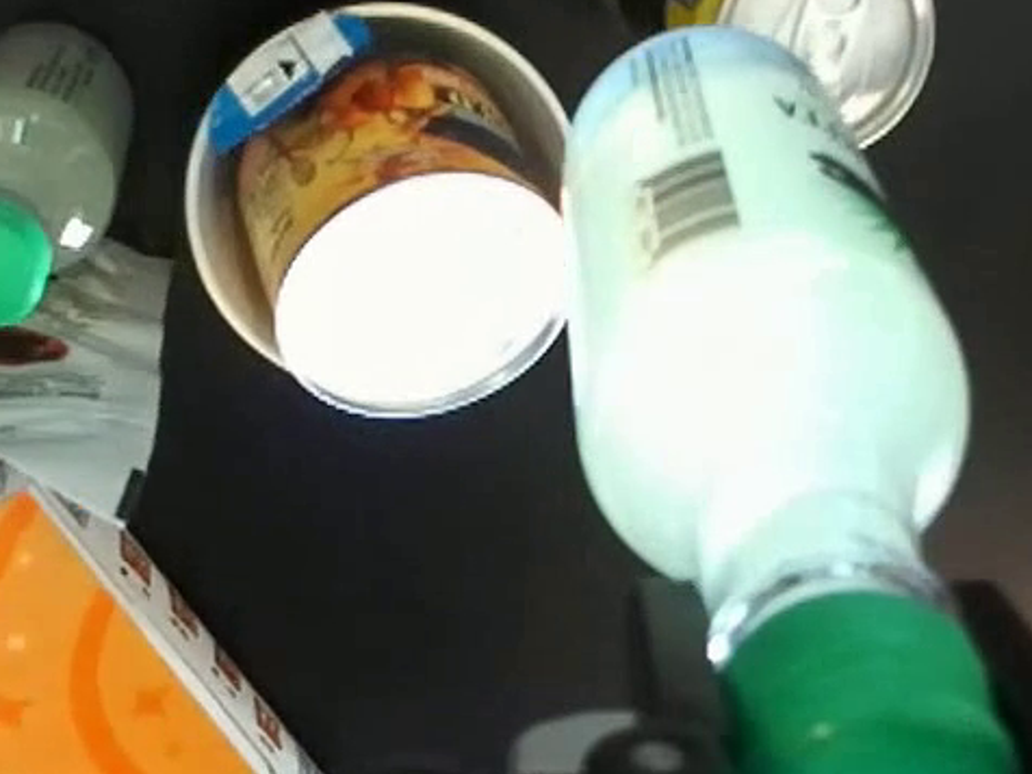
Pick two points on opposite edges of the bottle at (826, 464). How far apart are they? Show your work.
True size ~ 4.7 cm
Endpoints: (596, 495), (963, 446)
Size in the image = sqrt((963 - 596)**2 + (495 - 446)**2) = 370 px
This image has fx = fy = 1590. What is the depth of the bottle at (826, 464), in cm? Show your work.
Distance = focal length * true size / size in the image = 1590 * 4.7 / 370 = 20.2 cm
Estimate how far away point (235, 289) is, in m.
0.46
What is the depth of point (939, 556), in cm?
62.9
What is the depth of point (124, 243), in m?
0.51
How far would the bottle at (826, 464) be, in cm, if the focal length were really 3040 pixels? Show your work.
Distance = focal length * true size / size in the image = 3040 * 4.7 / 370 = 38.6 cm
